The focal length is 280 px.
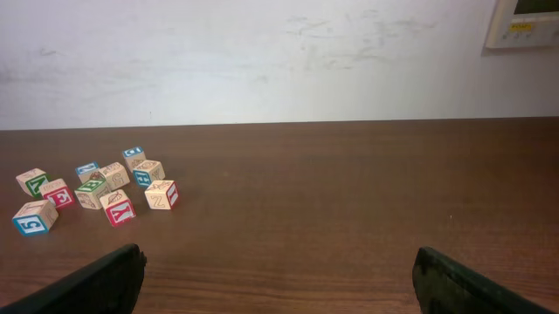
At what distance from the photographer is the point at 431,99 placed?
0.586 meters

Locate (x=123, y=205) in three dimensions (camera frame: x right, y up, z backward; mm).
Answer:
(-199, -64, -366)

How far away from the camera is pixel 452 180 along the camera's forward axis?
0.412 meters

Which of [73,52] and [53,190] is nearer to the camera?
[53,190]

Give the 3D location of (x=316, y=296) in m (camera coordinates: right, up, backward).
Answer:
(0.037, -0.133, -0.267)

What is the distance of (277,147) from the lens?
533 mm

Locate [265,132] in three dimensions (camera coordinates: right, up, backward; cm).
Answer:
(-2.3, 5.0, -59.6)

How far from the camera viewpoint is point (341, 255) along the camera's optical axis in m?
0.306

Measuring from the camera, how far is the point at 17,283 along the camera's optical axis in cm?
29.8

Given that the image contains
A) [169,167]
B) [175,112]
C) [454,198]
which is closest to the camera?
[454,198]

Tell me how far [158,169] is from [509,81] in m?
0.676

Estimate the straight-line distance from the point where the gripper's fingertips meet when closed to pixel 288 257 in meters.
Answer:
0.226

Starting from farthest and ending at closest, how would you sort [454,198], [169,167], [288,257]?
[169,167], [454,198], [288,257]

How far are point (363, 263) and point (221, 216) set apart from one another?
184 millimetres

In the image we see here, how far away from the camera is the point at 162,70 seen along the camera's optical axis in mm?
595

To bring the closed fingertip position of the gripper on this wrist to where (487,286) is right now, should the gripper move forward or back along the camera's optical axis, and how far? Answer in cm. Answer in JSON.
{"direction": "back", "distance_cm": 2.9}

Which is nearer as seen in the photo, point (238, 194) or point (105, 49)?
point (238, 194)

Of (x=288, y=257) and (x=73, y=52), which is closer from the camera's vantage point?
(x=288, y=257)

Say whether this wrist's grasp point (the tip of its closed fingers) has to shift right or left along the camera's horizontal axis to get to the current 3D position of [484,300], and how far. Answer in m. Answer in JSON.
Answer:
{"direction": "right", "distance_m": 0.047}

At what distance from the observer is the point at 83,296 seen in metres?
0.067

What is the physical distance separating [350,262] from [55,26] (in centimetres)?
69.7

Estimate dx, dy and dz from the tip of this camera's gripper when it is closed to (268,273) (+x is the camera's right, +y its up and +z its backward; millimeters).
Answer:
(-9, -86, -197)

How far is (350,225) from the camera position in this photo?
34.5 cm

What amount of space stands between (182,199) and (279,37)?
352 mm

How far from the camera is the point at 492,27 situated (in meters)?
0.501

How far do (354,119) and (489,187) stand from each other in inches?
11.40

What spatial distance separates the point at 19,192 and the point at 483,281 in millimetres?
599
